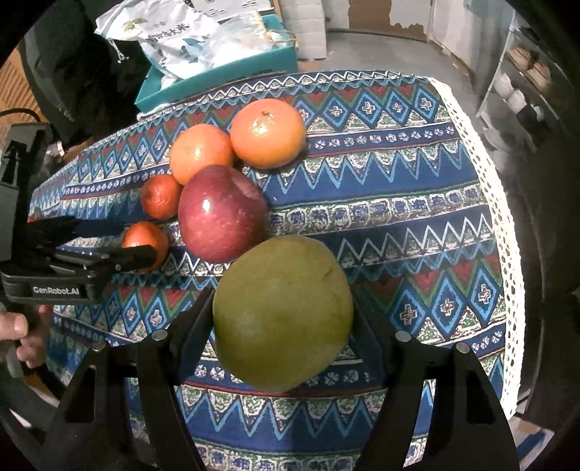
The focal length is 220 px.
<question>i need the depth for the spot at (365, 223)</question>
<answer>17.3 cm</answer>
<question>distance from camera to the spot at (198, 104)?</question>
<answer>23.4 cm</answer>
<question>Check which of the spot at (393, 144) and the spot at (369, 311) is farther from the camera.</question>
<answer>The spot at (393, 144)</answer>
